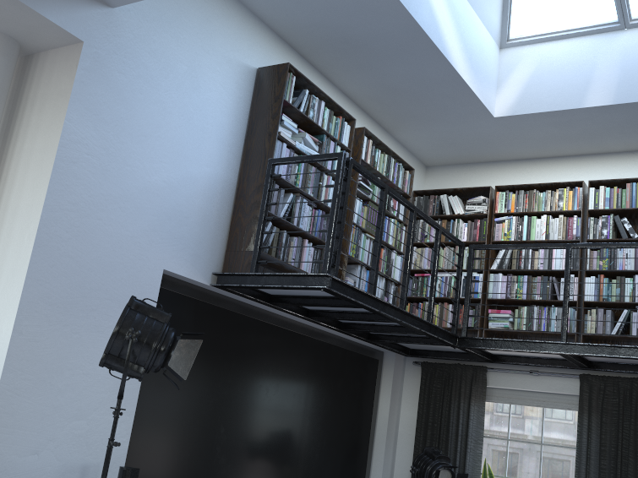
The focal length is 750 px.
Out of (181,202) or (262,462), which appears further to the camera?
(262,462)

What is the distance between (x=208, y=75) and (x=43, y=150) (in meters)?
1.43

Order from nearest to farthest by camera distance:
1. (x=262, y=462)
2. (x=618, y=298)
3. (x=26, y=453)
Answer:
(x=26, y=453)
(x=262, y=462)
(x=618, y=298)

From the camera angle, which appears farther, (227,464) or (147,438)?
(227,464)

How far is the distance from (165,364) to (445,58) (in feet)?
11.4

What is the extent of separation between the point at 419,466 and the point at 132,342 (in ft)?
12.2

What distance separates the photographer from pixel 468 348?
6458 millimetres

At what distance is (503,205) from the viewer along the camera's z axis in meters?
7.36

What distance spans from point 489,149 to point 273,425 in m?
3.53

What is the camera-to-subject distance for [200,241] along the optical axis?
5117 mm

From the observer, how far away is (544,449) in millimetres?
6912

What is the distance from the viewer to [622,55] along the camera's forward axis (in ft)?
20.8

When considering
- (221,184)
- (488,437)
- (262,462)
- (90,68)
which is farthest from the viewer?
(488,437)

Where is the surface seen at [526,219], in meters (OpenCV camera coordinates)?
(2.00, -0.18, 7.19)

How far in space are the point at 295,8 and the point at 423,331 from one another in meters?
2.65

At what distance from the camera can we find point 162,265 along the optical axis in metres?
4.81

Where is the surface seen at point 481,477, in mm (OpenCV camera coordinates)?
(1541, 2266, 7144)

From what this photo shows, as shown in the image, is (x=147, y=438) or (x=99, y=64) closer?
(x=99, y=64)

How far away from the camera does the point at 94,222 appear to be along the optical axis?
4343mm

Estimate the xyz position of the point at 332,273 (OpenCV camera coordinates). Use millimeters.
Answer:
(87, 220, 4818)

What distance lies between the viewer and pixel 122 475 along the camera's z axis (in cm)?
427

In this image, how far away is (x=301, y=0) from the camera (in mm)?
5385

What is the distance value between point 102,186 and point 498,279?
4134 millimetres
